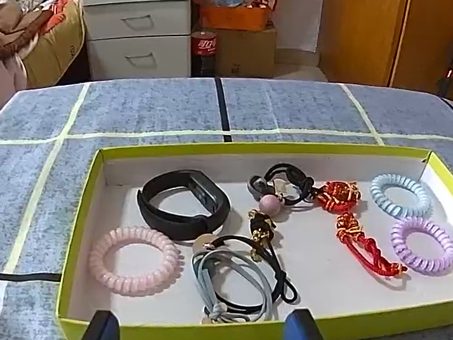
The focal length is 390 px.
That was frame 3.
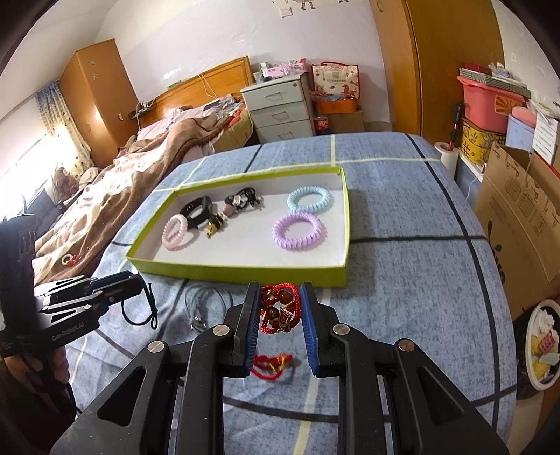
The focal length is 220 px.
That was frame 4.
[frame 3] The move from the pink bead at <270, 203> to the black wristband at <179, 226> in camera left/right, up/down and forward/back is 61 mm to the left, 15 mm down and 19 mm back.
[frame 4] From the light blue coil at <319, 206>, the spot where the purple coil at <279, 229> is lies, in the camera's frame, 47 mm to the left, 28 mm down and 10 mm back.
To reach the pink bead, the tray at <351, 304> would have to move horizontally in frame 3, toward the left.
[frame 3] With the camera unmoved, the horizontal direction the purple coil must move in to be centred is left.
